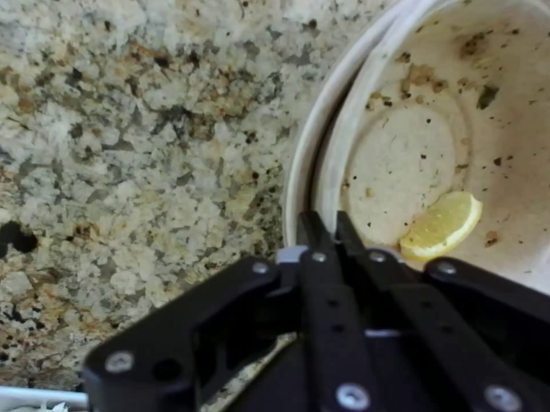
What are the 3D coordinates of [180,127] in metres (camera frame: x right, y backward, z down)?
(-0.056, -0.243, -0.046)

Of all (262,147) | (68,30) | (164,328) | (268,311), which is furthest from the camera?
(262,147)

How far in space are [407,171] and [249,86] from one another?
4.27 inches

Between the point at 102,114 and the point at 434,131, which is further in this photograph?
the point at 434,131

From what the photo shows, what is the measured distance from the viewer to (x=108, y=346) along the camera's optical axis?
0.087 meters

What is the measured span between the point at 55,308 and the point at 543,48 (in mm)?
318

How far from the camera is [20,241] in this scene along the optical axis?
24.5 cm

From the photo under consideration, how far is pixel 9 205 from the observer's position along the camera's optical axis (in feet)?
0.779

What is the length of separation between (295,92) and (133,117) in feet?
0.312

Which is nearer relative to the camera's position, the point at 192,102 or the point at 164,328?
the point at 164,328

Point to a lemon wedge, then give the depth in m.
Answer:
(442,226), 0.261 m

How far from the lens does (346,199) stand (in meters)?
0.254

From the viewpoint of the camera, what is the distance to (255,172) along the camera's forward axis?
0.854 ft

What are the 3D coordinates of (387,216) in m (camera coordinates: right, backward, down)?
(0.069, -0.267, 0.007)

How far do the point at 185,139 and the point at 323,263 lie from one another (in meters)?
0.147

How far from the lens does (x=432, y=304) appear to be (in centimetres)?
10.1

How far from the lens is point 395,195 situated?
26.5cm

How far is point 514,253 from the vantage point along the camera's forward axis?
0.264 meters
